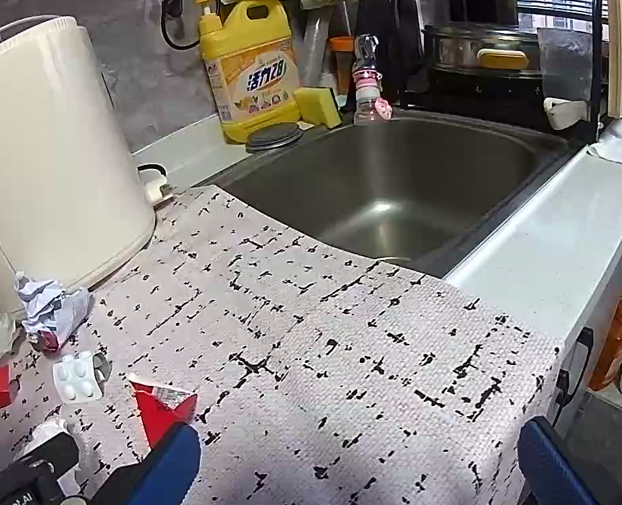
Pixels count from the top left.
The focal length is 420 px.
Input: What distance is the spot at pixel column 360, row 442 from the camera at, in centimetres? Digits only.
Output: 18.4
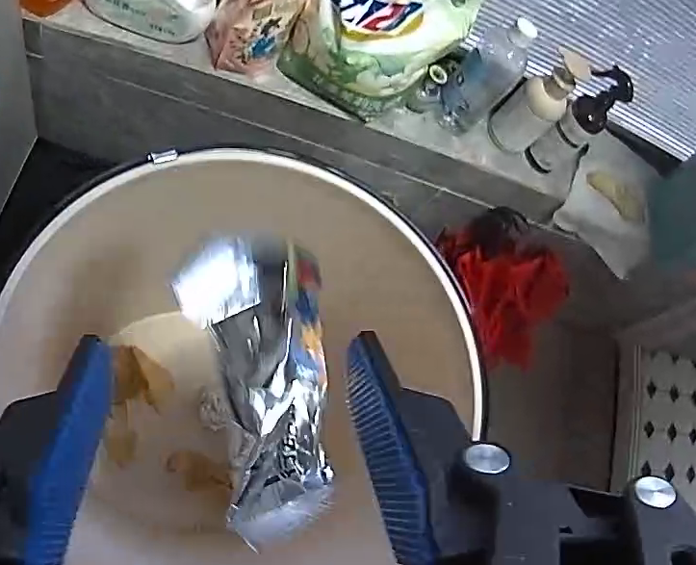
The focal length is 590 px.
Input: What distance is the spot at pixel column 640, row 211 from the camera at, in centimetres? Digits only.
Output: 90.4
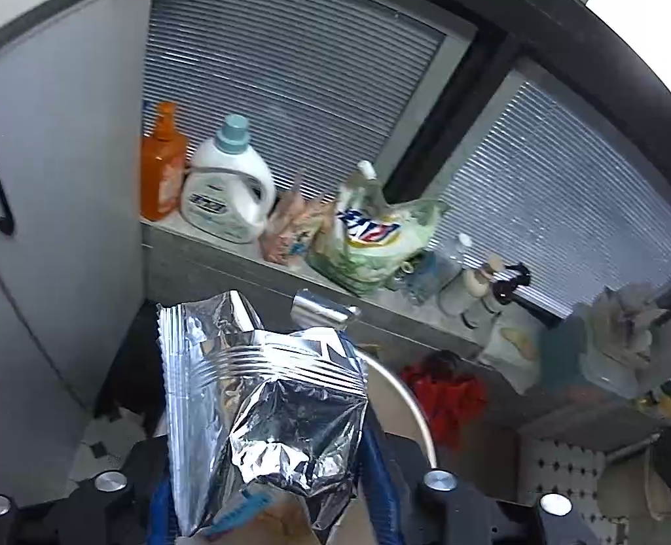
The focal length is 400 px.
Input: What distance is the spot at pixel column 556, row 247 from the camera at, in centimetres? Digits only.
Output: 80.6
